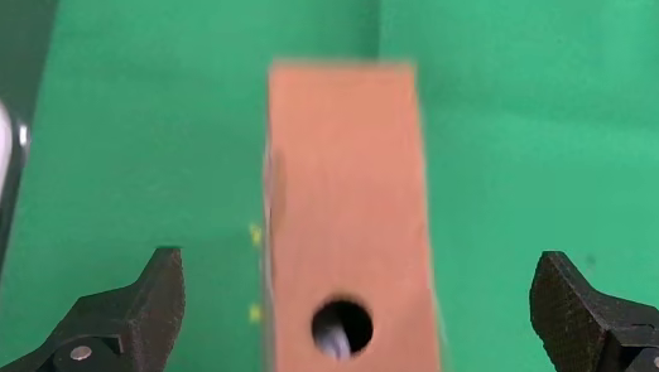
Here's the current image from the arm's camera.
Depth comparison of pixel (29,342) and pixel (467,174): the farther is pixel (467,174).
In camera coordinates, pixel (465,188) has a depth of 44 cm.
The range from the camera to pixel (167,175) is 43 cm.
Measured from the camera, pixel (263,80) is 46 cm away.
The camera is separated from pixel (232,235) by 42 cm.
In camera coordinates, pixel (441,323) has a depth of 41 cm.
